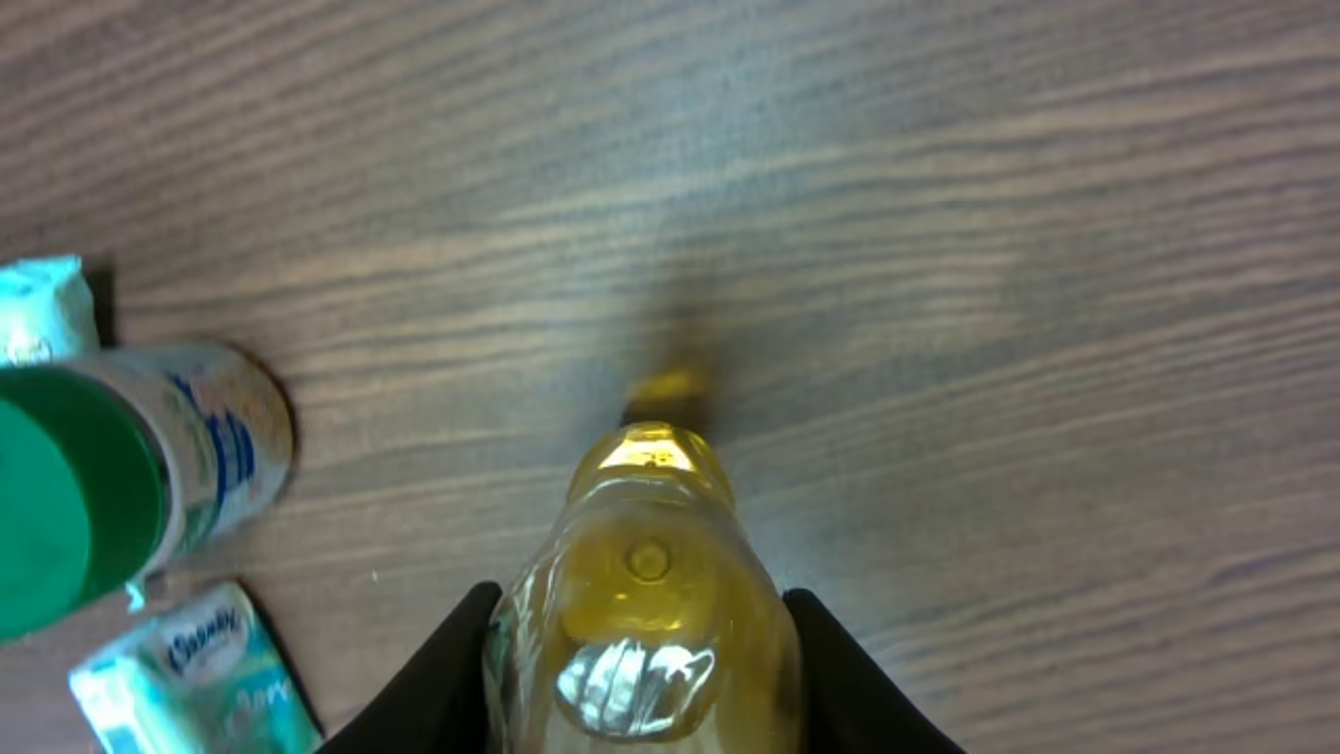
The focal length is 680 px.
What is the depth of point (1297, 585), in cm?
22.8
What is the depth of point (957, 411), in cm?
22.5
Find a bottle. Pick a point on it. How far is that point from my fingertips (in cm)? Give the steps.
Where the fingertips would meet: pixel (662, 623), depth ≈ 9.5 cm
Bottle: pixel (147, 430), depth ≈ 17.7 cm
Ahead = object depth − fingertip depth = 17.7 − 9.5 = 8.2 cm
Right of the fingertips ≈ -13.6 cm
Down from the fingertips ≈ -2.0 cm
Distance = √(ahead² + right² + down²) = √(8.2² + (-13.6)² + (-2.0)²) = 16.0 cm
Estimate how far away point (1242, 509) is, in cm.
22.5
